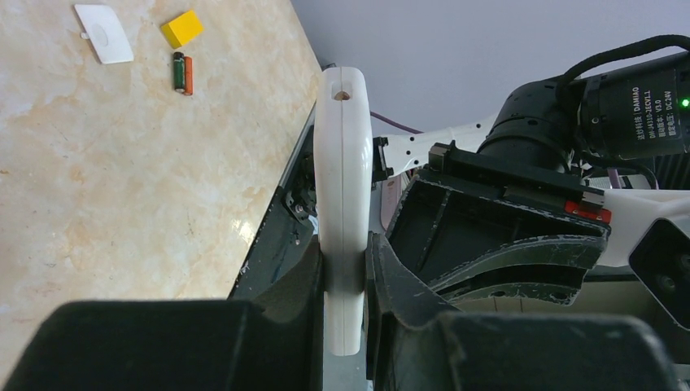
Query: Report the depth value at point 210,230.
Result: Approximately 0.404 m.
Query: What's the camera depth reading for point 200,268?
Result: Approximately 0.384 m.
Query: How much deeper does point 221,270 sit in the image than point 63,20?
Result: Approximately 0.128 m.
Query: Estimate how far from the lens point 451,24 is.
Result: Approximately 0.690 m.
